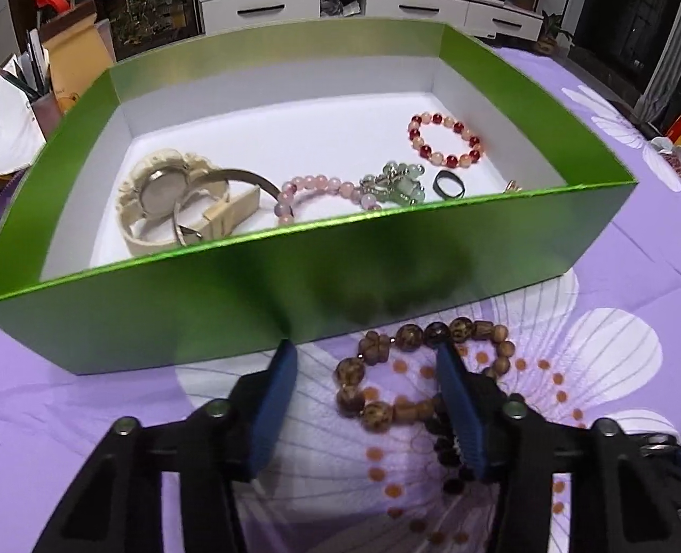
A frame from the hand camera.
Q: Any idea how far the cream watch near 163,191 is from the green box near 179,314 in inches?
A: about 4 inches
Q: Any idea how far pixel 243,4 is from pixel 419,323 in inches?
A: about 68 inches
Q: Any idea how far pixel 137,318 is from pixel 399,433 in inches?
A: about 4 inches
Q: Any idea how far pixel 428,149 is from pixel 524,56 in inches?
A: about 15 inches
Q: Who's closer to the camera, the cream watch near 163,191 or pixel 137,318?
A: pixel 137,318
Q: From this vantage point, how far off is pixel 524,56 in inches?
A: about 15 inches
